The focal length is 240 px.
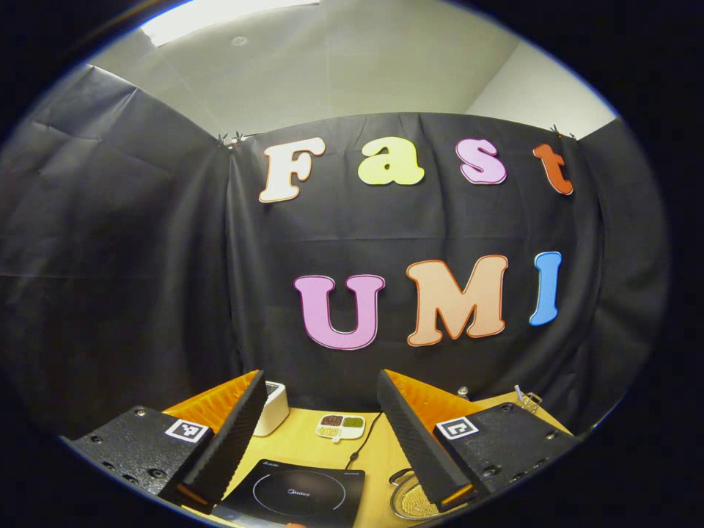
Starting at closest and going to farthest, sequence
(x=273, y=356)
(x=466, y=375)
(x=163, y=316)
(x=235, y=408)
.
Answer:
1. (x=235, y=408)
2. (x=163, y=316)
3. (x=466, y=375)
4. (x=273, y=356)

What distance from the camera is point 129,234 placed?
0.394 meters

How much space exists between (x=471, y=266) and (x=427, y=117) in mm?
673

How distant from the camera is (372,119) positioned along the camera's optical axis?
788mm

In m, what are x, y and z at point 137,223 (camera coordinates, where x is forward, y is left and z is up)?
(0.421, 0.565, 0.131)

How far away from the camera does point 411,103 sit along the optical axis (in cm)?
137.6

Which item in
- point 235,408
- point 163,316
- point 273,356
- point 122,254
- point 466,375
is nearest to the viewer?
point 235,408

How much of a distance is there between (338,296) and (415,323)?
0.267 meters

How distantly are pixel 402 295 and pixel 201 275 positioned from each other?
66.7 centimetres

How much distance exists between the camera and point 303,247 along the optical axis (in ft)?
2.567

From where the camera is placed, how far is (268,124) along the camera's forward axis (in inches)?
40.40

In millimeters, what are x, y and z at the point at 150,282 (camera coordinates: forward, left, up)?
(455, 534, -56)

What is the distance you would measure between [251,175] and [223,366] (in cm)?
87.6

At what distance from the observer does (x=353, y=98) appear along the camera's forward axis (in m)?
1.399

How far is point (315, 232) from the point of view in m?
0.779

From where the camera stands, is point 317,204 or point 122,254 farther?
point 317,204

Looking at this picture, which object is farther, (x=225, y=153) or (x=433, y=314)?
(x=225, y=153)

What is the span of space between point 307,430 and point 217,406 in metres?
0.732

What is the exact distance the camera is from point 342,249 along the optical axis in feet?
2.483

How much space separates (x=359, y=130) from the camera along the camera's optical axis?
792mm

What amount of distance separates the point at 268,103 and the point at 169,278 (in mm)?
1397

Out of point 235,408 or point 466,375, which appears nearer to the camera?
point 235,408

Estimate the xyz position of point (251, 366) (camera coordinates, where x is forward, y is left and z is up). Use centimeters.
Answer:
(78.5, 38.5, -46.4)
